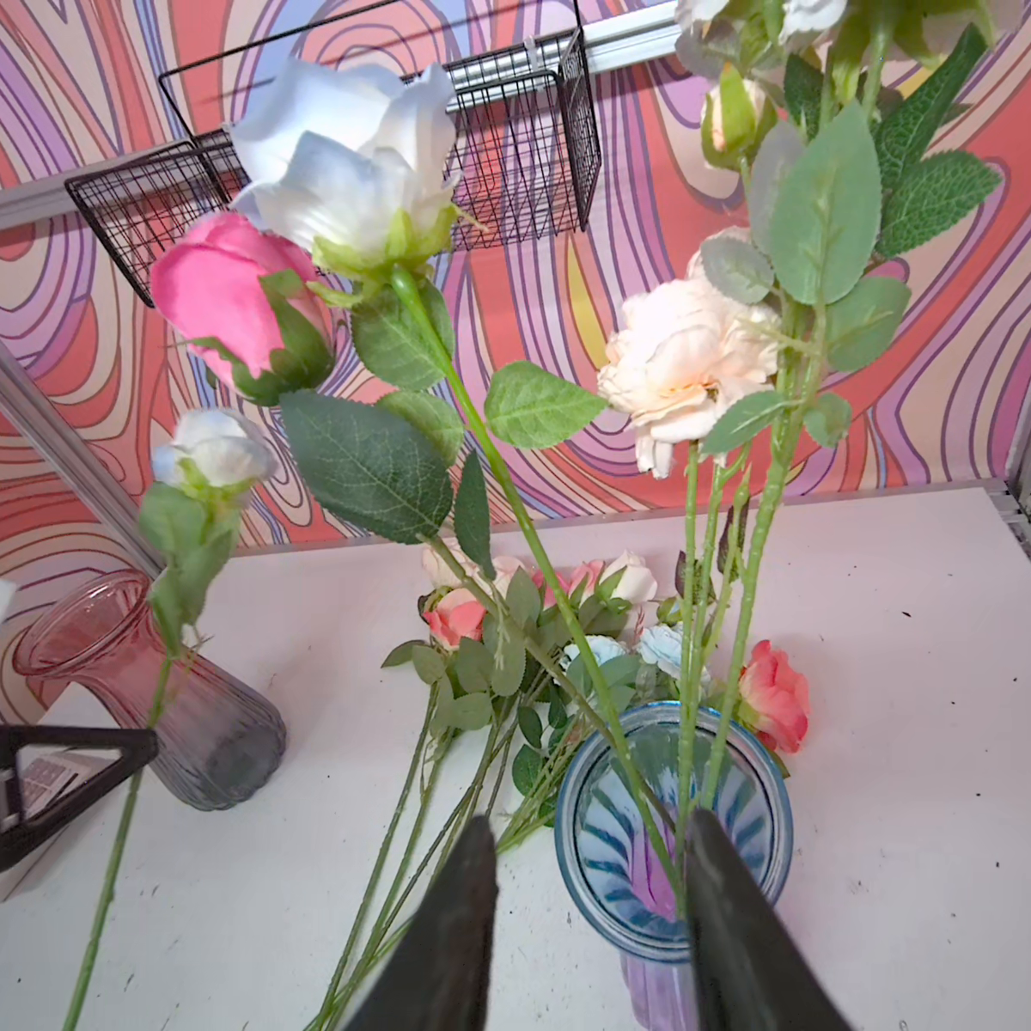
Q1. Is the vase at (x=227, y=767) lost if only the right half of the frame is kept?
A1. yes

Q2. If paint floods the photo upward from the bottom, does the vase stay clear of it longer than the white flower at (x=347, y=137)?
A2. no

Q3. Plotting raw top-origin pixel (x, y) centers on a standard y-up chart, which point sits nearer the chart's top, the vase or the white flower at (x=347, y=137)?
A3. the vase

